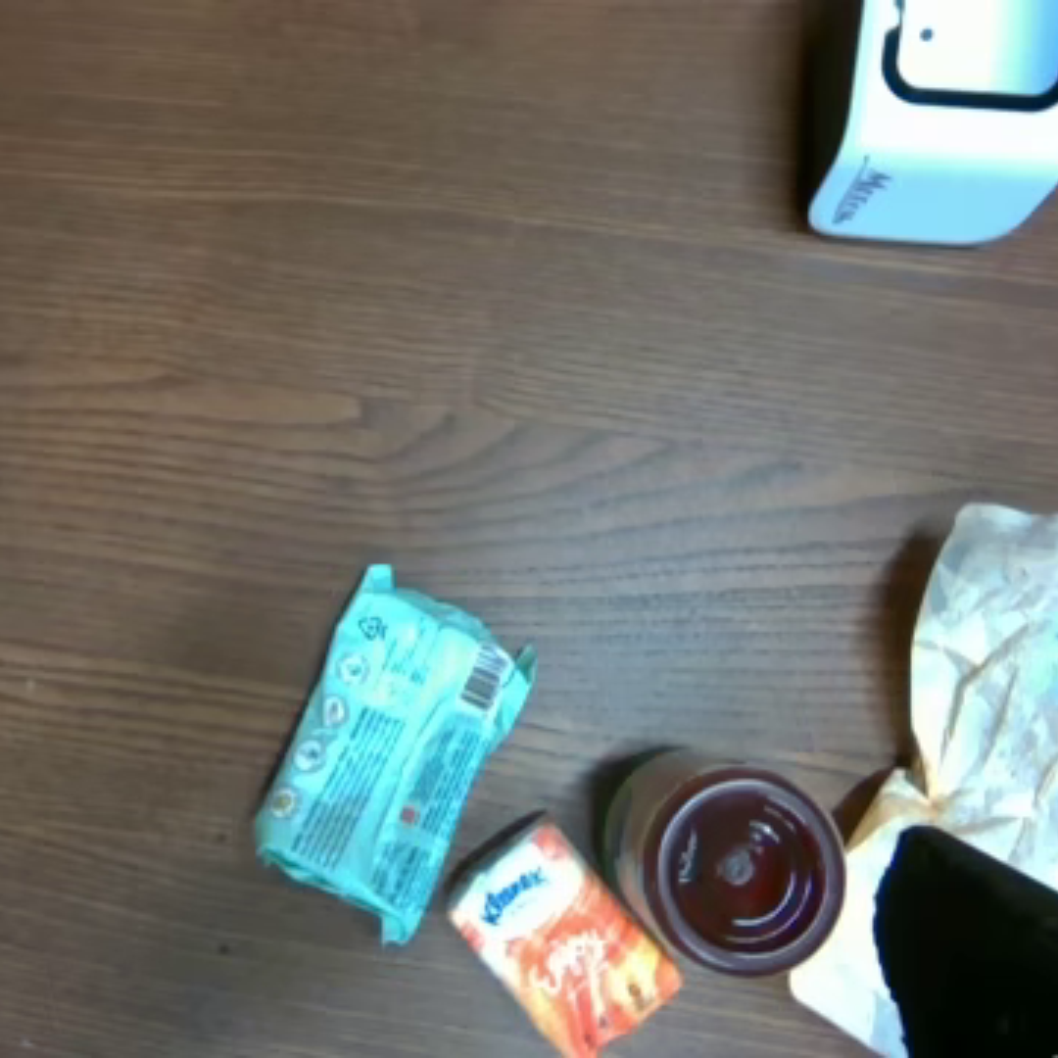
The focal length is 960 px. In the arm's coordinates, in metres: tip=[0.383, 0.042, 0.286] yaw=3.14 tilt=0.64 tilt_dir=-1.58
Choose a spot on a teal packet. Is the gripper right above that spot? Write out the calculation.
Teal packet: at (415, 700)
Where the gripper would land: (414, 751)
Offset right in the picture: about 0.000 m
Offset up in the picture: about 0.019 m
Picture right, in the arm's axes = (cos(yaw), sin(yaw)) = (cos(3.14), sin(3.14)) = (-1.000, 0.002)
Picture up, in the arm's axes = (-sin(yaw), cos(yaw)) = (-0.002, -1.000)
Move = offset right * picture right + offset up * picture up = 0.000 * (-1.000, 0.002) + 0.019 * (-0.002, -1.000) = (0.000, -0.019) m
Goal = tip + move = (0.383, 0.042) + (0.000, -0.019) = (0.383, 0.023) m
Distance to move = sqrt(0.000^2 + (-0.019)^2) = 0.019 m
Lined up (within 0.02 m)? 0.019 < 0.02, so yes
